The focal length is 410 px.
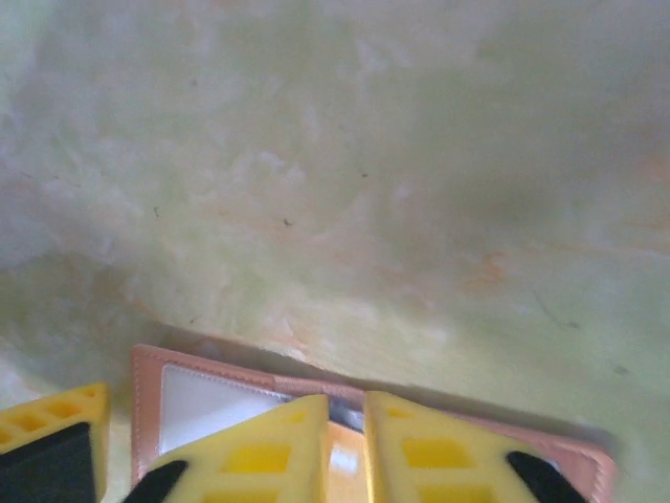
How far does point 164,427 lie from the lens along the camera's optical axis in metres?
0.159

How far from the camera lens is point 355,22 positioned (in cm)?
12.2

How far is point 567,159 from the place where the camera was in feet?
0.358

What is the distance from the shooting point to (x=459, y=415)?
126mm

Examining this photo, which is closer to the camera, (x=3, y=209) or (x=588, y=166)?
(x=588, y=166)

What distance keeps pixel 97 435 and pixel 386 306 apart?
10.6 cm

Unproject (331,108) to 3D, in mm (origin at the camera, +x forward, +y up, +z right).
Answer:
(127, 45, -2)

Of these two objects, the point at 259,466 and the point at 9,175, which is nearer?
the point at 259,466

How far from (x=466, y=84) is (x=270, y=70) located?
62 millimetres

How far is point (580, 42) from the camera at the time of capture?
105mm

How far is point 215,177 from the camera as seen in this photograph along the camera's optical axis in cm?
14.2

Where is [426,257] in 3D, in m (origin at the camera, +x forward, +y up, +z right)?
(0.123, -0.002, 0.027)

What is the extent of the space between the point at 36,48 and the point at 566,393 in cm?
22.5

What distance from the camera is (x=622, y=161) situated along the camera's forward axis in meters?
0.106

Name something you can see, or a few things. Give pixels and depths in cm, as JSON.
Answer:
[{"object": "orange card", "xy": [343, 462], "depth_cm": 13.7}]

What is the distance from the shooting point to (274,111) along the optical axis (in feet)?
0.435

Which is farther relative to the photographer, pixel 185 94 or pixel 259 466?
pixel 185 94

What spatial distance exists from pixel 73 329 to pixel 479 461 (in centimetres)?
17.1
